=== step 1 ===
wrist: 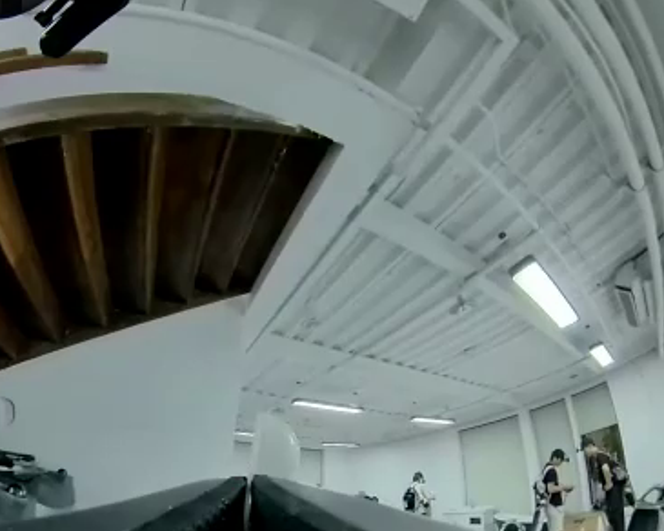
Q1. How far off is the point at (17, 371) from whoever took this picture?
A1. ~0.78 meters

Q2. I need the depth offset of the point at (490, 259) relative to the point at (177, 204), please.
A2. ~1.04 meters

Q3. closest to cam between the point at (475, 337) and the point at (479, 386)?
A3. the point at (475, 337)

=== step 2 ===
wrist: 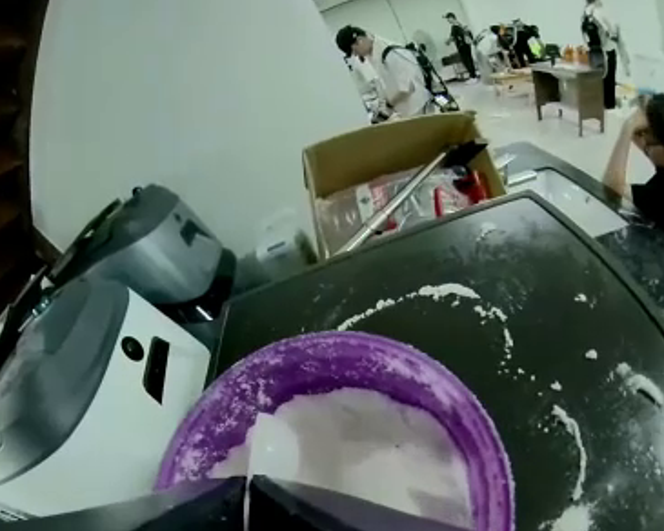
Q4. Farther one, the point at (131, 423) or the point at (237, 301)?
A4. the point at (237, 301)

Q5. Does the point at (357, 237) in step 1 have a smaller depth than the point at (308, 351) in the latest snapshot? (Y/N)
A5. N

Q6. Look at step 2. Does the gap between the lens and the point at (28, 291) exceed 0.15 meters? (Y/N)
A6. Y

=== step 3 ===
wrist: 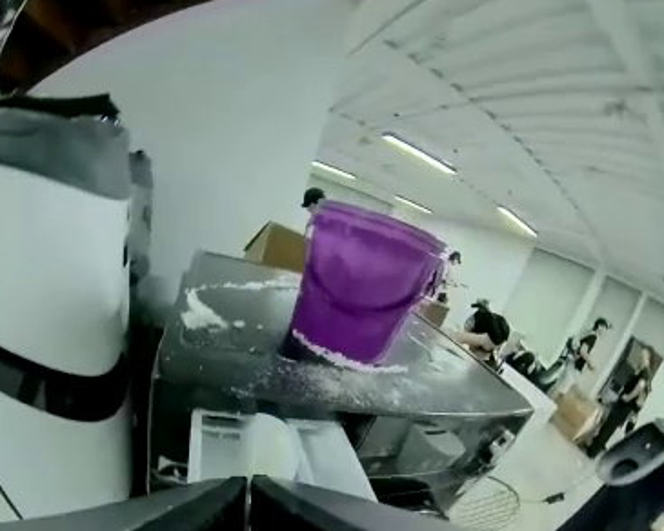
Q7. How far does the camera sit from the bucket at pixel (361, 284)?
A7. ~0.30 meters

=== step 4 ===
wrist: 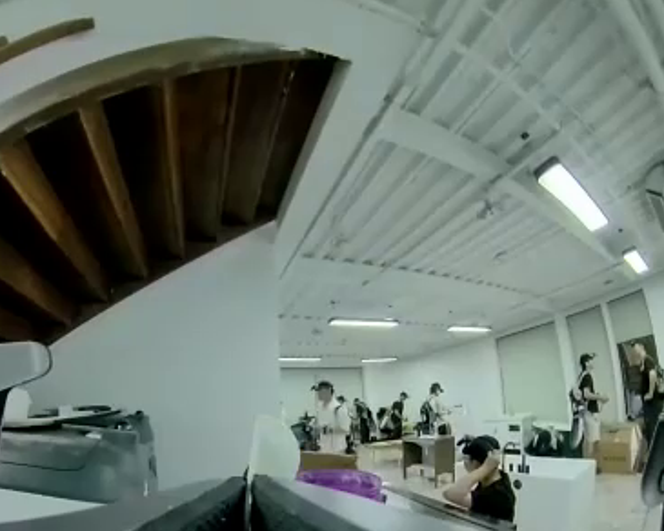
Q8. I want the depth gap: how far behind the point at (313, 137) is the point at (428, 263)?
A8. ~1.89 meters

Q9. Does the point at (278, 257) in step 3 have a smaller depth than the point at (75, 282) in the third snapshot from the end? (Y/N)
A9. N

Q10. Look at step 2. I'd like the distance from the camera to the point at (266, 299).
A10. ~0.48 meters

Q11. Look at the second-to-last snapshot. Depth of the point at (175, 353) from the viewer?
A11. ~0.21 meters

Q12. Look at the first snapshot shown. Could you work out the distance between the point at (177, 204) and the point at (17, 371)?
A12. ~1.31 meters

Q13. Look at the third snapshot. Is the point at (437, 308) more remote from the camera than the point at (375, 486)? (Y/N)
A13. Y

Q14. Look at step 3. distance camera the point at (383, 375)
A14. ~0.32 meters

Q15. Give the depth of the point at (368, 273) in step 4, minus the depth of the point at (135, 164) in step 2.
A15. 2.36 meters

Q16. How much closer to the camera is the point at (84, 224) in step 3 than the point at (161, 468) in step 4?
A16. 0.79 meters

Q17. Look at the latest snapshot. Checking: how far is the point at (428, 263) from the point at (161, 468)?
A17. ~3.35 meters

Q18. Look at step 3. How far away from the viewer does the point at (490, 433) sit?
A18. ~0.34 meters

